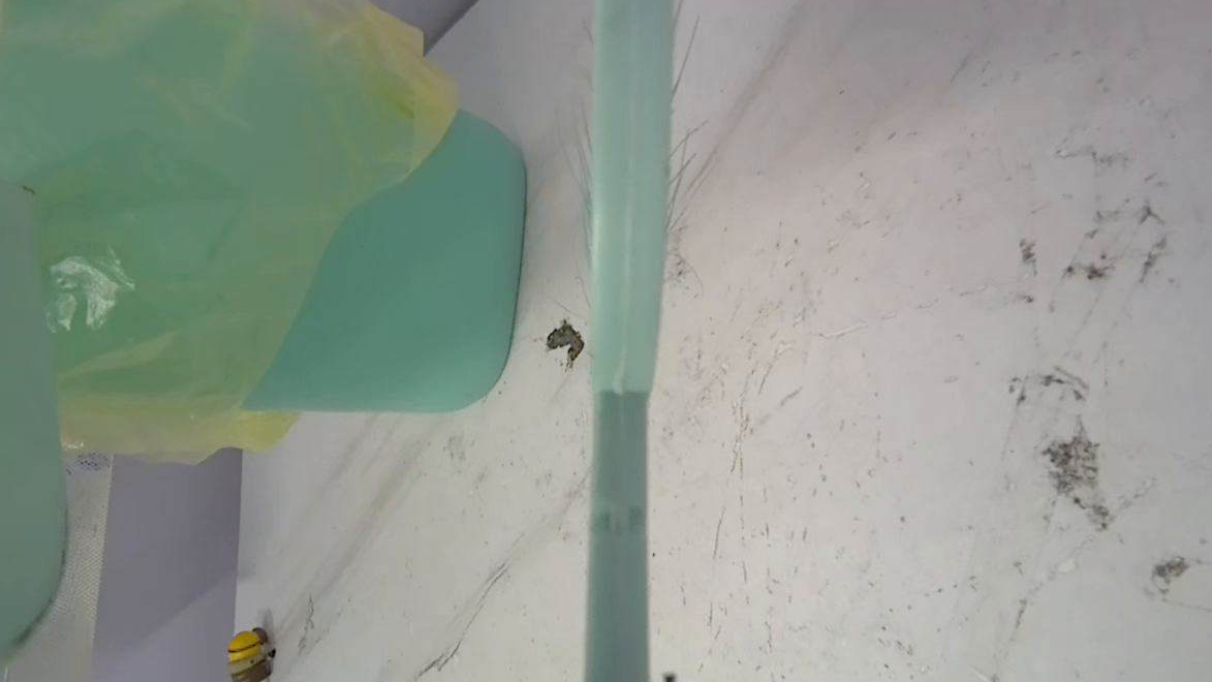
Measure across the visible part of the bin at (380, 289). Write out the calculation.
Physical size ≈ 17.9 cm
Edge pixels: (361, 411), (507, 138)
Size in pixels = √((507 - 361)² + (411 - 138)²) = 310 px
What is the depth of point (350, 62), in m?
0.340
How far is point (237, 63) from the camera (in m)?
0.294
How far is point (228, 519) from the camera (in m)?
0.763
